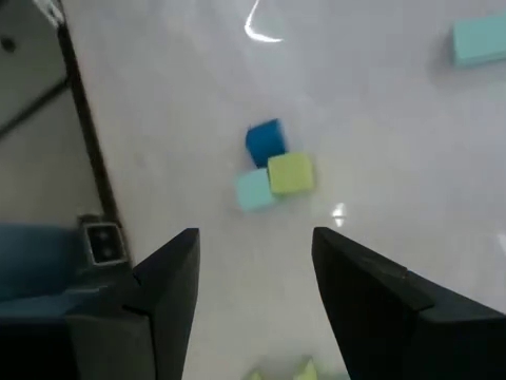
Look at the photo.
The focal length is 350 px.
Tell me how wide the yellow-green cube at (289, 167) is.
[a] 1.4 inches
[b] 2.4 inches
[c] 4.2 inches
[a]
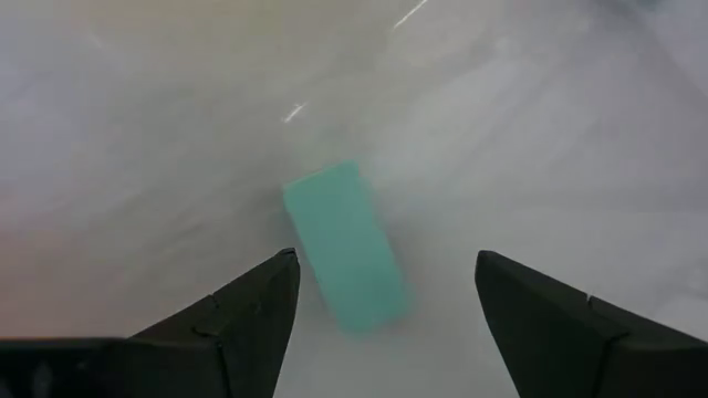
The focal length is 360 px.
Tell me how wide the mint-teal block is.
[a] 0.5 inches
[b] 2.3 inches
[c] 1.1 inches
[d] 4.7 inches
[c]
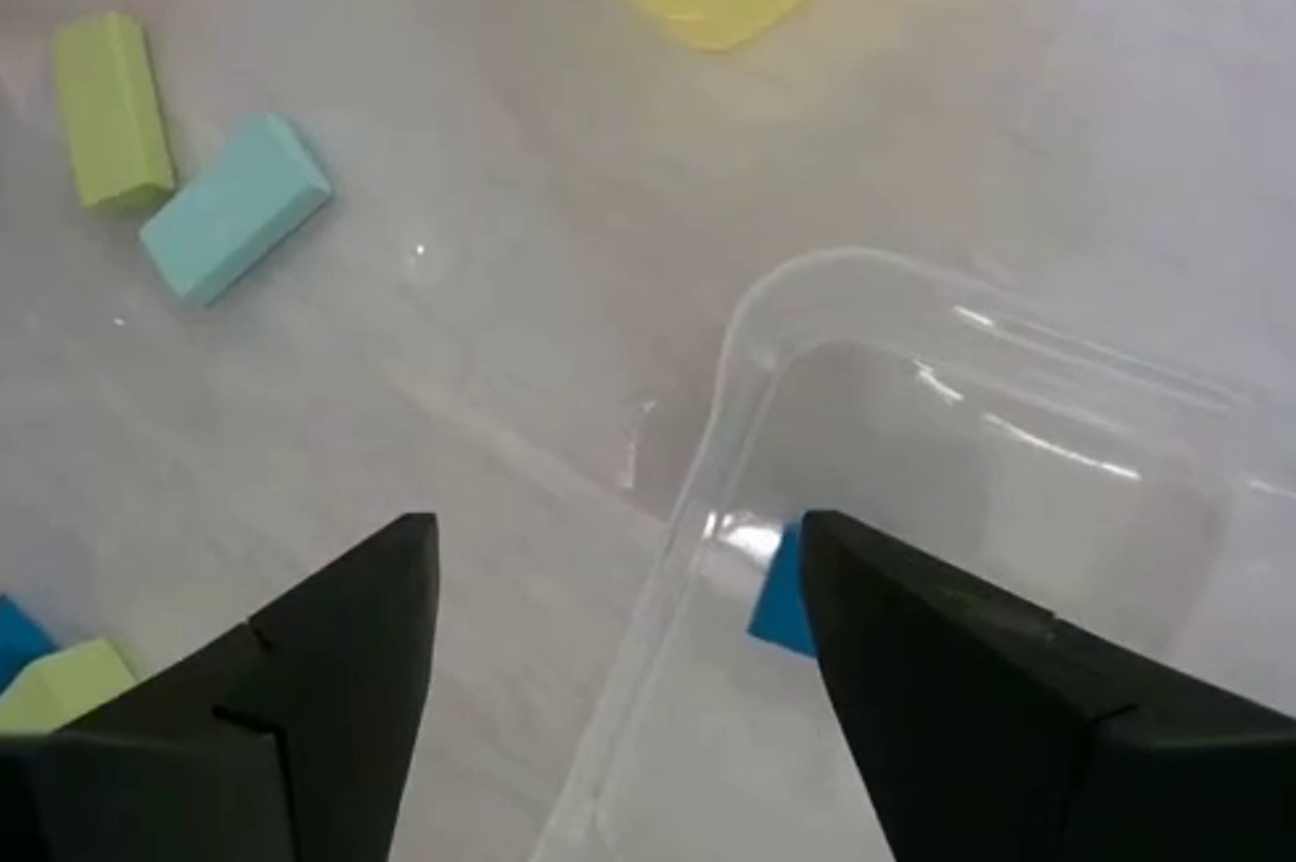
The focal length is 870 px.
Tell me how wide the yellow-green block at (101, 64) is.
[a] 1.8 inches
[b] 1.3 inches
[b]
